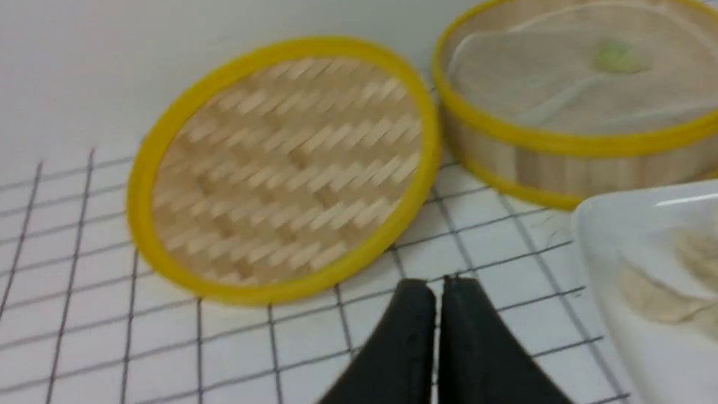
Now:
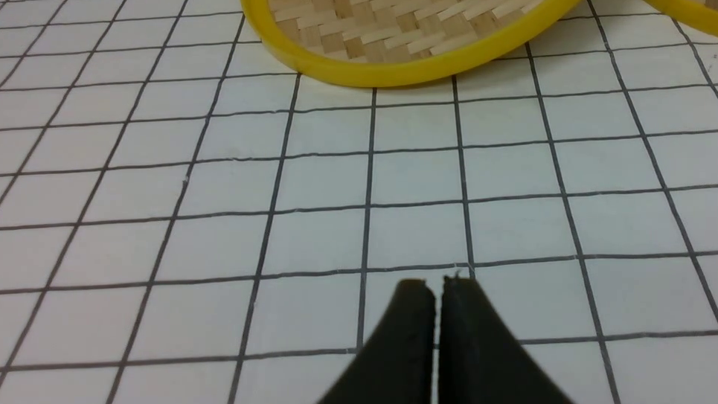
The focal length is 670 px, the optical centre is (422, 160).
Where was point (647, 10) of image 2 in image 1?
[477, 186]
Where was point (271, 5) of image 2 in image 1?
[159, 236]
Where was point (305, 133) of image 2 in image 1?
[216, 362]
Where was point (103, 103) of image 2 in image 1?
[23, 365]
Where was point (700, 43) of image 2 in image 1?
[521, 214]
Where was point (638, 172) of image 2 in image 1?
hidden
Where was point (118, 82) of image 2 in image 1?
[34, 339]
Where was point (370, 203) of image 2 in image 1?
out of view
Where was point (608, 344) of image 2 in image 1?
out of view
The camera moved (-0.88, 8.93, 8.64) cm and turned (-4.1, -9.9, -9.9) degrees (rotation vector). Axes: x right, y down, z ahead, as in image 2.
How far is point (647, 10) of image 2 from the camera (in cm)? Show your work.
Match in image 1: (477, 186)
Lens distortion: small
With the camera's turn undone = (477, 186) rotated by (4.1, 9.9, 9.9) degrees = (594, 158)
Parallax in y = 158 - 10 = 148 px
Pixels from centre = 158 - 160 = -2 px
Depth = (focal length * move down - pixels from centre * move ahead) / parallax = (670 * 8.93 - (-2) * 8.64) / 148 = (5983.1 - (-17.28)) / 148 = 6000.38 / 148 = 40.5 cm
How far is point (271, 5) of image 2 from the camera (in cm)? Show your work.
Match in image 1: (159, 236)
Lens distortion: small
With the camera's turn undone = (159, 236) rotated by (4.1, 9.9, 9.9) degrees = (281, 151)
Parallax in y = 151 - 5 = 146 px
Pixels from centre = 151 - 160 = -9 px
Depth = (focal length * move down - pixels from centre * move ahead) / parallax = (670 * 8.93 - (-9) * 8.64) / 146 = (5983.1 - (-77.76)) / 146 = 6060.86 / 146 = 41.5 cm
